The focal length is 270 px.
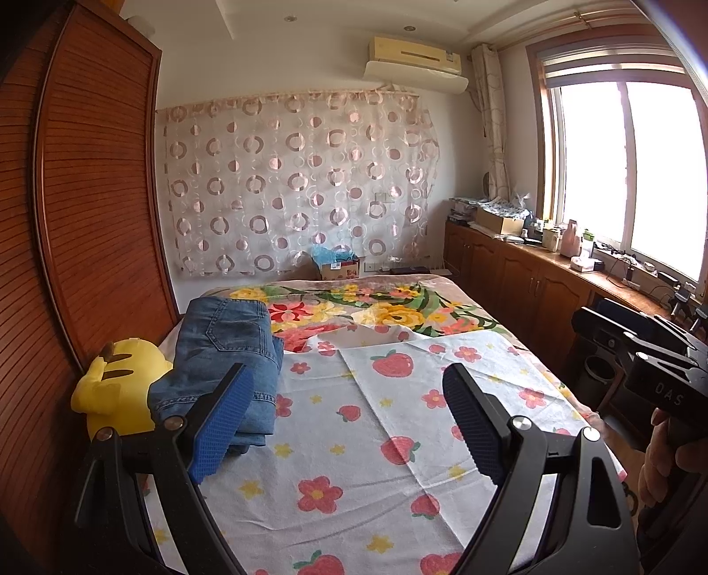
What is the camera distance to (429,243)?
2249mm

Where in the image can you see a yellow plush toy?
[117, 389]

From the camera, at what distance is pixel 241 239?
195.0 cm

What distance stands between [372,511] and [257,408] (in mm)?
181

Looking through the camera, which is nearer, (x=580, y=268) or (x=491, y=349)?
(x=491, y=349)

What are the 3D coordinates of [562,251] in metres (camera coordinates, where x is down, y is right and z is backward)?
(-0.270, 1.305, -1.263)

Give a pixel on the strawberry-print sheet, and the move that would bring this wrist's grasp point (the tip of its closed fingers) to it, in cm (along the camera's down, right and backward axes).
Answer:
(376,425), offset (14.7, 4.0, -22.0)

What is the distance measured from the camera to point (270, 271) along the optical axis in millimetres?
2089

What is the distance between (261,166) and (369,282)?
1.187 metres

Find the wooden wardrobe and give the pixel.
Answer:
(89, 199)

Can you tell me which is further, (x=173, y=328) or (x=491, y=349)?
(x=173, y=328)

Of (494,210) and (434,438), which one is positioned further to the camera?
(494,210)

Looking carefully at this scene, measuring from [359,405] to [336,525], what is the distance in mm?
195

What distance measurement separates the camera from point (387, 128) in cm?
181.3

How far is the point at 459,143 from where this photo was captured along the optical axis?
6.373 feet

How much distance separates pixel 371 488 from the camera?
0.256 meters

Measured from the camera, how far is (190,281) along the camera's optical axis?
1985 millimetres

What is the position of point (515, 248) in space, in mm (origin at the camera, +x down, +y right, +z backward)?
(-294, 1036, -1445)

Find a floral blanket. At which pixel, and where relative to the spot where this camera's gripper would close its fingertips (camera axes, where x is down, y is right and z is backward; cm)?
(376,310), offset (3.0, 12.8, -110.2)

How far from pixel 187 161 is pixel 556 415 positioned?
238.6 centimetres

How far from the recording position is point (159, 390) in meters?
0.272
